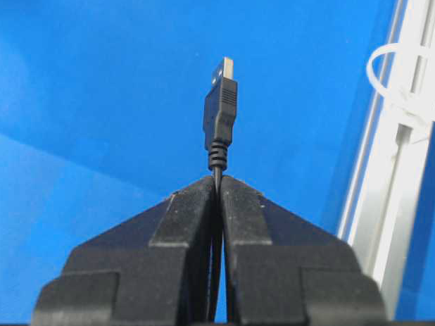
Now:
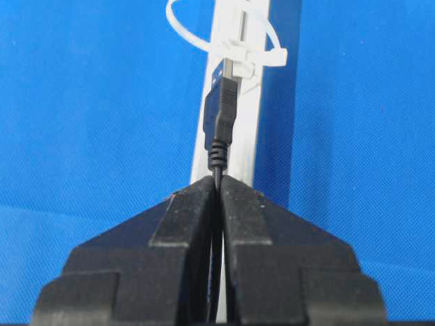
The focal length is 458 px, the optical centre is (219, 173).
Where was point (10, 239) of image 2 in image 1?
hidden
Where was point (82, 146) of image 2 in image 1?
[245, 161]
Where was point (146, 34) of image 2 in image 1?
[313, 67]
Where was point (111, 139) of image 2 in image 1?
[272, 159]
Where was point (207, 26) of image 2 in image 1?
hidden
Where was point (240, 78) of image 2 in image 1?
[410, 128]
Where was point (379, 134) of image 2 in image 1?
out of view
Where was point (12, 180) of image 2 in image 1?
[180, 179]
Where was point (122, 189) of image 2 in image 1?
hidden
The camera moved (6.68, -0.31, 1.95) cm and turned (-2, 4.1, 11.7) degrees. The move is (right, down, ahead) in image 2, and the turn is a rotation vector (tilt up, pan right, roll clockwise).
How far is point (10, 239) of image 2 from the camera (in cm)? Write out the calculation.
In image 1: hidden, so can't triangulate
Estimated depth: about 22.5 cm
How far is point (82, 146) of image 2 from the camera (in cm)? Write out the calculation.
In image 1: (245, 161)
Lens distortion: small
Corrected for the turn = (245, 161) rotated by (2, -4.1, -11.7) degrees = (208, 143)
Disparity in x = 208 - 82 = 126 px
Pixels from centre = 208 - 219 = -11 px
Depth = (focal length * move right - pixels from centre * move ahead) / disparity = (458 * 6.68 - (-11) * 1.95) / 126 = (3059.44 - (-21.45)) / 126 = 3080.89 / 126 = 24.5 cm
